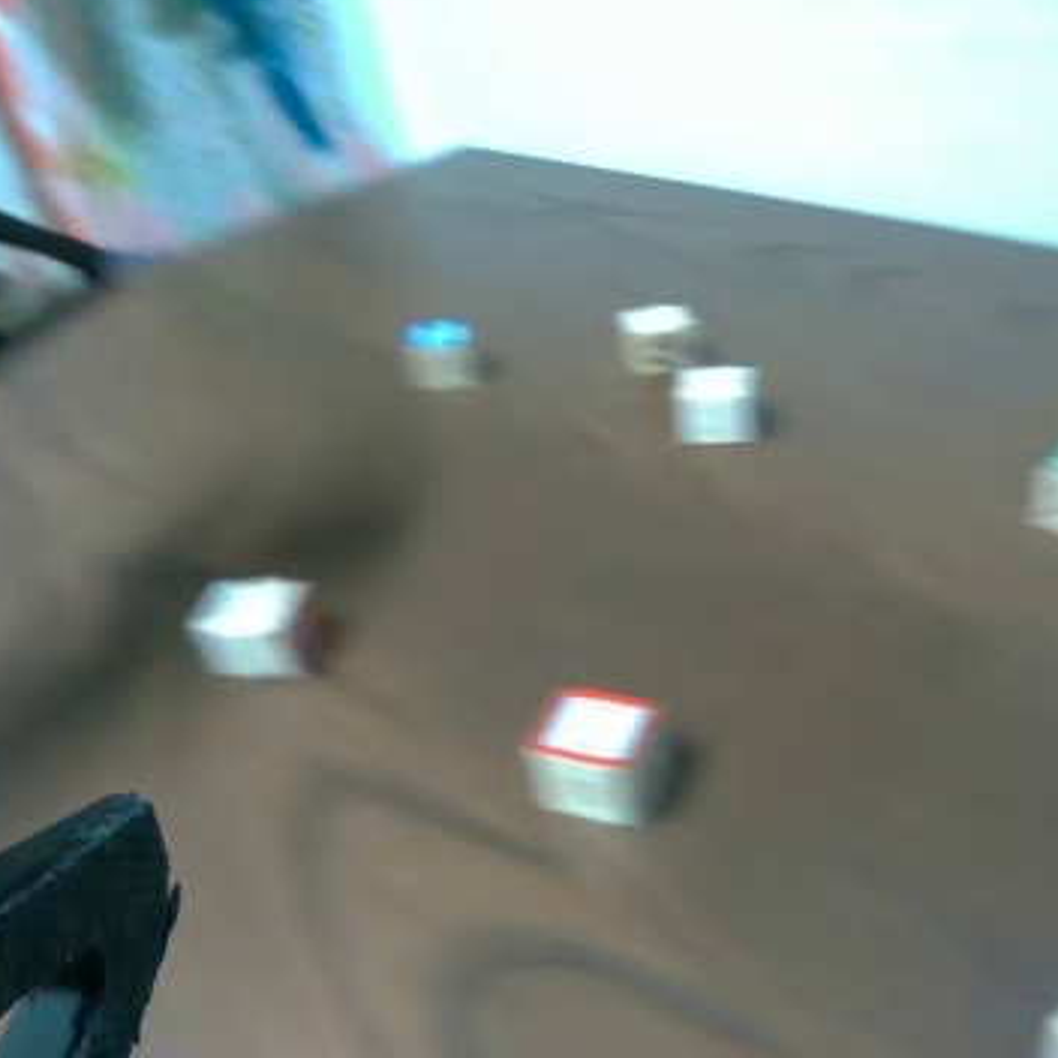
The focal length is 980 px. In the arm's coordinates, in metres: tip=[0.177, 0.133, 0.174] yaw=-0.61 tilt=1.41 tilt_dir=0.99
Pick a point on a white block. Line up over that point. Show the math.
White block: pixel (716, 392)
Spot straight below the gripper: below the image
Offset right in the image ≈ 0.018 m
Offset up in the image ≈ 0.377 m
Image right, in the arm's axes = (cos(yaw), sin(yaw)) = (cos(-0.61), sin(-0.61)) = (0.820, -0.573)
Image up, in the arm's axes = (-sin(yaw), cos(yaw)) = (0.573, 0.820)
Move = offset right * image right + offset up * image up = 0.018 * (0.820, -0.573) + 0.377 * (0.573, 0.820) = (0.231, 0.299) m
Target = tip + move = (0.177, 0.133) + (0.231, 0.299) = (0.408, 0.432) m
Distance to move = sqrt(0.231^2 + 0.299^2) = 0.378 m
Lined up before the move (within 0.02 m)? 0.378 >= 0.02, so no
